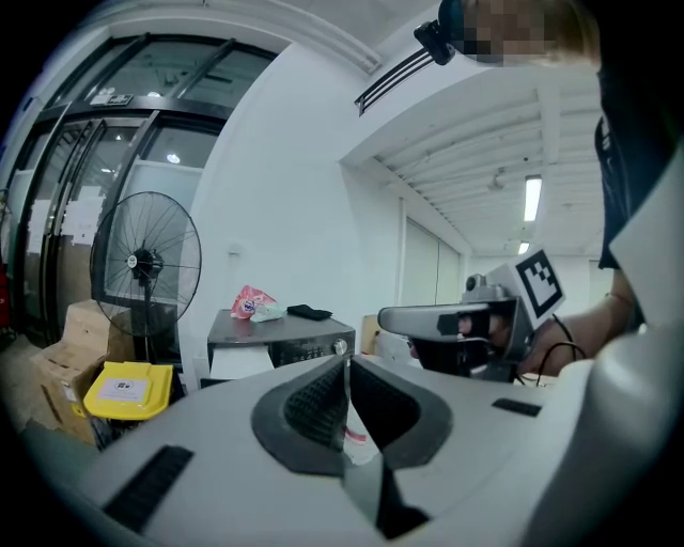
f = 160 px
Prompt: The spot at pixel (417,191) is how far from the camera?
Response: around 2.47 meters

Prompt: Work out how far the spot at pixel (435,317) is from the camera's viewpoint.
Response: around 0.12 meters

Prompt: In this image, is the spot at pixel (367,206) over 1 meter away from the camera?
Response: yep

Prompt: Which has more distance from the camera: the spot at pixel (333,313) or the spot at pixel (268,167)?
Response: the spot at pixel (333,313)

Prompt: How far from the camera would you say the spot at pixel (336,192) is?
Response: around 1.62 meters

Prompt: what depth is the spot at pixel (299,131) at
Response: around 1.32 meters

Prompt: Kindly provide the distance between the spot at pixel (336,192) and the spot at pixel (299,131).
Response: around 0.77 meters

